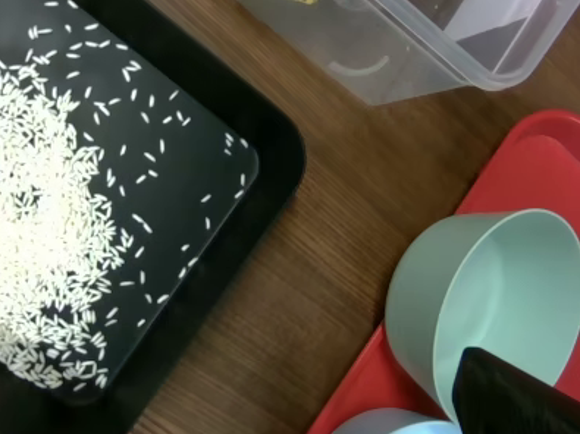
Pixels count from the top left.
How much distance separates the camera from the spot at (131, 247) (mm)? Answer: 238
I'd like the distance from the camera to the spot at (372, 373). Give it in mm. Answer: 294
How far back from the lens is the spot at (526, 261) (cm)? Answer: 30.7
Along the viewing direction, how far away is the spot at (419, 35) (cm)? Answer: 18.8
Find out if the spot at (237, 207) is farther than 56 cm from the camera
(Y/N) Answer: N
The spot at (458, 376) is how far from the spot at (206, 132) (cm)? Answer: 18.6
